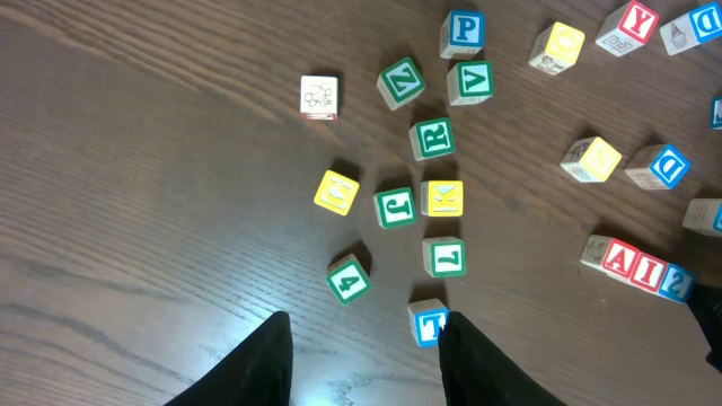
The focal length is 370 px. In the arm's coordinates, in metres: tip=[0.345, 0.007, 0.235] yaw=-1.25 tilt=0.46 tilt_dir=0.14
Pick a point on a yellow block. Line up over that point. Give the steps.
Yellow block: pixel (334, 195)
Where the gripper would land: (338, 239)
Offset right in the picture ≈ -0.005 m
Offset up in the picture ≈ 0.040 m
Picture right, in the arm's axes = (cos(yaw), sin(yaw)) = (cos(-1.25), sin(-1.25)) = (0.315, -0.949)
Picture up, in the arm's axes = (-sin(yaw), cos(yaw)) = (0.949, 0.315)
Move = offset right × picture right + offset up × picture up = -0.005 × (0.315, -0.949) + 0.040 × (0.949, 0.315) = (0.036, 0.017) m
Target = tip + move = (0.345, 0.007) + (0.036, 0.017) = (0.381, 0.024) m
Distance to move = √(0.036² + 0.017²) = 0.040 m
Lined up already (within 0.02 m)? 0.040 ≥ 0.02, so no
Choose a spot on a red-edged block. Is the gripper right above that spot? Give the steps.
Red-edged block: pixel (650, 268)
Where the gripper would land: (338, 239)
Offset right in the picture ≈ 0.279 m
Offset up in the picture ≈ -0.024 m
Picture right, in the arm's axes = (cos(yaw), sin(yaw)) = (cos(-1.25), sin(-1.25)) = (0.315, -0.949)
Picture up, in the arm's axes = (-sin(yaw), cos(yaw)) = (0.949, 0.315)
Move = offset right × picture right + offset up × picture up = 0.279 × (0.315, -0.949) + (-0.024) × (0.949, 0.315) = (0.065, -0.272) m
Target = tip + move = (0.345, 0.007) + (0.065, -0.272) = (0.410, -0.265) m
Distance to move = √(0.065² + (-0.272)²) = 0.280 m
Lined up (within 0.02 m)? 0.280 ≥ 0.02, so no
